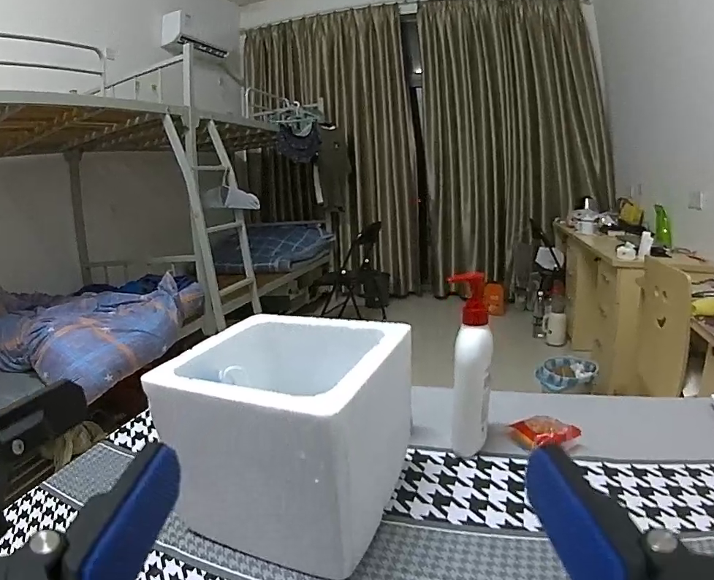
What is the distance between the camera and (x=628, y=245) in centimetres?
170.0

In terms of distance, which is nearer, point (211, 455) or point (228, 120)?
point (211, 455)

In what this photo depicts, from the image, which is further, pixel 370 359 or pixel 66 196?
pixel 66 196

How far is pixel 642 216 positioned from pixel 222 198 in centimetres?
266.9

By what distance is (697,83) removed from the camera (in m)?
1.555

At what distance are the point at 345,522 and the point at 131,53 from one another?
3518mm

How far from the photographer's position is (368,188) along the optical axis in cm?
401.0

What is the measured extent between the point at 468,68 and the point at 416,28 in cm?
64.9

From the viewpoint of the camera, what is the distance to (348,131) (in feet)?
12.920

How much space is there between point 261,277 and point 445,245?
5.529ft

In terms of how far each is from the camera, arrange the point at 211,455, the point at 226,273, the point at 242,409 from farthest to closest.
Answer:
the point at 226,273 > the point at 211,455 > the point at 242,409

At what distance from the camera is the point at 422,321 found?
133.12 inches

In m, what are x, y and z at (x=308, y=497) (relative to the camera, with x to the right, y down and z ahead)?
(-0.033, 0.141, 0.281)

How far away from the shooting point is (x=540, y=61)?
130.25 inches

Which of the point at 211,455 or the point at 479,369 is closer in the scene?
the point at 211,455

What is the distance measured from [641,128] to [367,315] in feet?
8.360

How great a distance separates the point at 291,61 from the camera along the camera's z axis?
3.938m

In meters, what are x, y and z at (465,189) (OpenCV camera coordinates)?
(0.944, -0.881, 3.764)

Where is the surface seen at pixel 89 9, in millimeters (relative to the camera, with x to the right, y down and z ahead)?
(-1814, -1982, 2226)

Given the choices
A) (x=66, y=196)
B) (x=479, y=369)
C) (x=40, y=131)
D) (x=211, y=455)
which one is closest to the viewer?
(x=211, y=455)

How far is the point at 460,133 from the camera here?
366.3 cm

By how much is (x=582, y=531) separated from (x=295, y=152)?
127.04 inches

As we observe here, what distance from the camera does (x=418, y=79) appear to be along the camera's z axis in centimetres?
379.6
